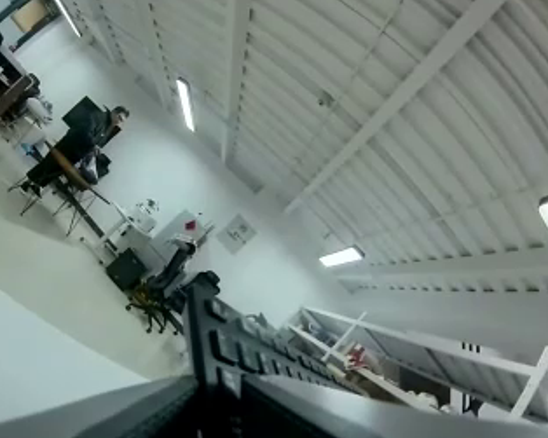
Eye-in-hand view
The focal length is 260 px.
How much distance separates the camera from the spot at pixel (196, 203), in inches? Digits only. 177.3
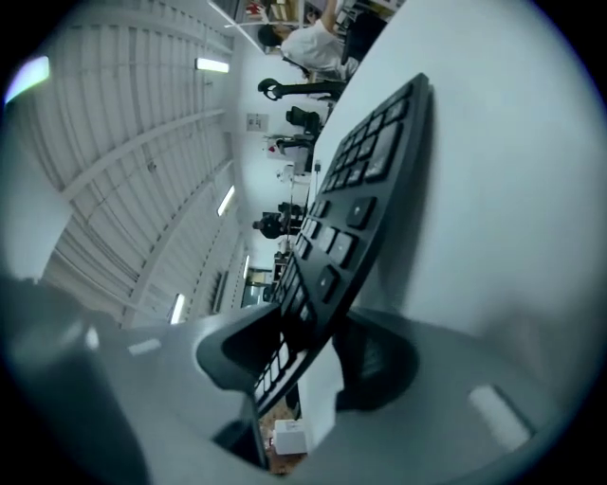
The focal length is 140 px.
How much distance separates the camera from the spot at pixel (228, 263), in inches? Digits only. 185.9
